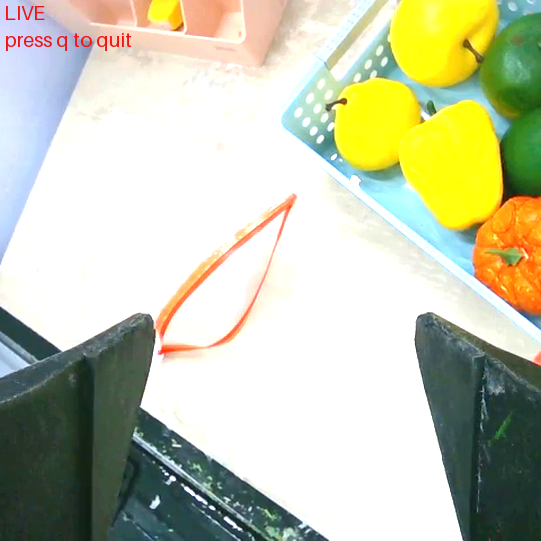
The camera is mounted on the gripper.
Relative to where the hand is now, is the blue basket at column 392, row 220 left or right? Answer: Right.
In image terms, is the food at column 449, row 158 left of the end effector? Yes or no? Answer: No.
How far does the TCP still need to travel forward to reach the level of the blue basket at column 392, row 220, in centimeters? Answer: ~14.0 centimeters.
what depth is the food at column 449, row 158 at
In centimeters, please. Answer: ~31.2 centimeters.
